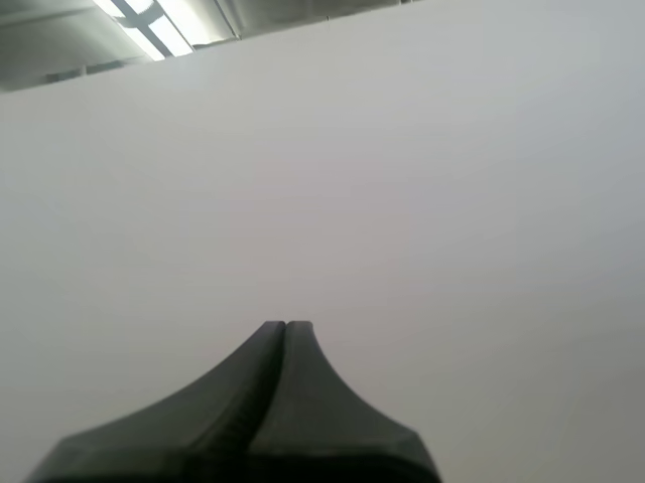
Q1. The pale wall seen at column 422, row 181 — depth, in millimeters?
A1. It's 332 mm away.

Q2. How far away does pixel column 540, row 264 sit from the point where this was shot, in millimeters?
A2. 330 mm.

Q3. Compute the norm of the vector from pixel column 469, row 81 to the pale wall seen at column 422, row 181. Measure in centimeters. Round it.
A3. Looks like 9 cm.

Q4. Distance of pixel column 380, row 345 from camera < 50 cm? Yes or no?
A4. yes

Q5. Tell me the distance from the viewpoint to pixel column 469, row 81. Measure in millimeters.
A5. Maybe 331 mm.

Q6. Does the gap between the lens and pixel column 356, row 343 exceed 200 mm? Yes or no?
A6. yes

